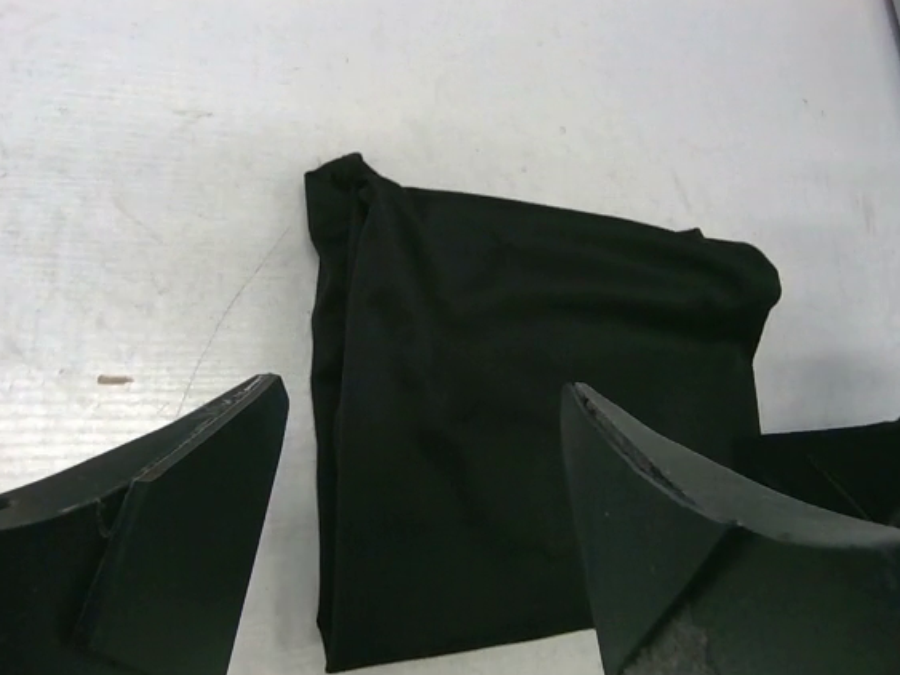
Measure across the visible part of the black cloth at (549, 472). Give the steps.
Actual size ≈ 20.8 cm
Edges: (541, 207), (554, 634)
Size in the image = √((554 − 541)² + (634 − 207)²) = 427 px
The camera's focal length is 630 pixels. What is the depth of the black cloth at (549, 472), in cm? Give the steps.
Distance = focal length × actual size ÷ size in the image = 630 × 20.8 ÷ 427 = 30.7 cm
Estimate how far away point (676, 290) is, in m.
0.346
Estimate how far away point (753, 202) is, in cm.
40.0
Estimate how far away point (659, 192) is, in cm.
37.2
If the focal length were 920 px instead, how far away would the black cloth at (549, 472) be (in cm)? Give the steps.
Distance = focal length × actual size ÷ size in the image = 920 × 20.8 ÷ 427 = 44.8 cm
